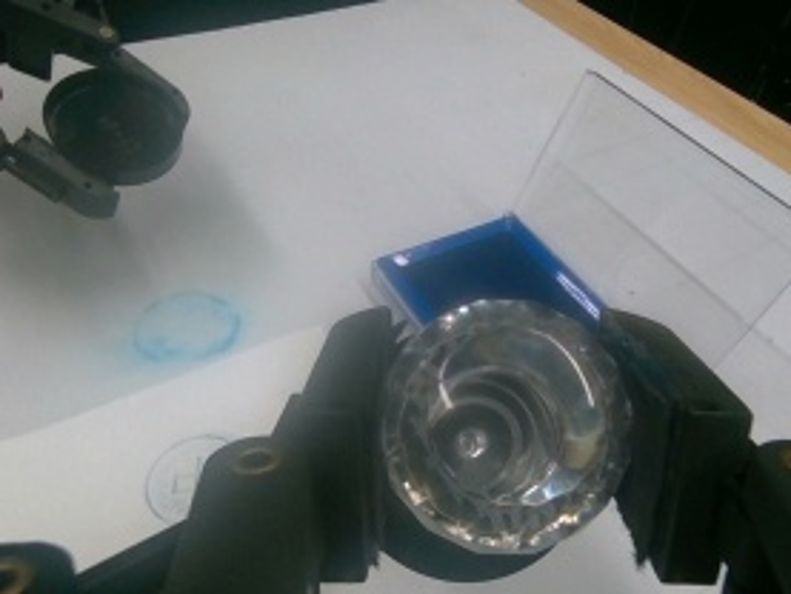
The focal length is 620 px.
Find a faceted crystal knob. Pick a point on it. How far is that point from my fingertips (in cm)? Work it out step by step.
Where the fingertips would meet: pixel (493, 378), depth ~ 11.2 cm
Faceted crystal knob: pixel (506, 412), depth ~ 8.6 cm
Forward = object depth - fingertip depth = 8.6 - 11.2 = -2.6 cm
Right of the fingertips ~ 0.0 cm
Down from the fingertips ~ 0.3 cm
Total distance = sqrt(forward**2 + right**2 + down**2) = sqrt((-2.6)**2 + 0.0**2 + 0.3**2) = 2.6 cm
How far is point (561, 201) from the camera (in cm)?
33.0
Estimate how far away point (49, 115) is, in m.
0.257
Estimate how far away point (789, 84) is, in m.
1.701
